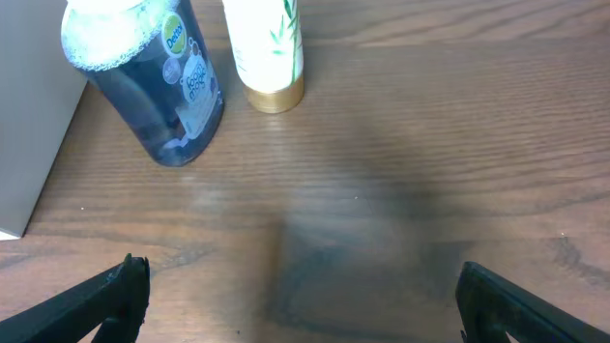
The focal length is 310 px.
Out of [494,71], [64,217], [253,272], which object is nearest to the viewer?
[253,272]

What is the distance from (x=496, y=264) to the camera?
0.179 meters

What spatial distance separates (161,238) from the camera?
0.641 feet

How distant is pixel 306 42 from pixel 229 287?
215 millimetres

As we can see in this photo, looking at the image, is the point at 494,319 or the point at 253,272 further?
the point at 253,272

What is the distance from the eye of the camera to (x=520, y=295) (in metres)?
0.072

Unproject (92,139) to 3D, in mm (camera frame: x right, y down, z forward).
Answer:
(-163, -24, 237)

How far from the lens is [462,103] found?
24.0cm

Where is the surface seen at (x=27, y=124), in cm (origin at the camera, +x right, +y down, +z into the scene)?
(-18.7, -3.2, 20.7)

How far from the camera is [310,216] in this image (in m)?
0.199

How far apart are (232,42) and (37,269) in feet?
0.607

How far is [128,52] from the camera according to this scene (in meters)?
0.149

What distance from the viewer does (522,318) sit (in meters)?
0.068

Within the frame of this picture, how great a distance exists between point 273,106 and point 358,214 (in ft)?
0.334

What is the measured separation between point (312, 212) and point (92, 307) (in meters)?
0.140

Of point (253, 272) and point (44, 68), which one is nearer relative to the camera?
point (253, 272)

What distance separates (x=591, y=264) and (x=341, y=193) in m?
0.146

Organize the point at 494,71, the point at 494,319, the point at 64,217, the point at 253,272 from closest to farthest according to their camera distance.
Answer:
the point at 494,319, the point at 253,272, the point at 64,217, the point at 494,71

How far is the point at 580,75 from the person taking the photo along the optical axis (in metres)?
0.250

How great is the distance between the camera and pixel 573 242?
0.604 ft

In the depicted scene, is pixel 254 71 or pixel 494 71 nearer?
pixel 254 71

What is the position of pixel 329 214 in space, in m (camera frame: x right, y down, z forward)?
(0.015, 0.027, 0.199)

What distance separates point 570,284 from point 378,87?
0.576 feet
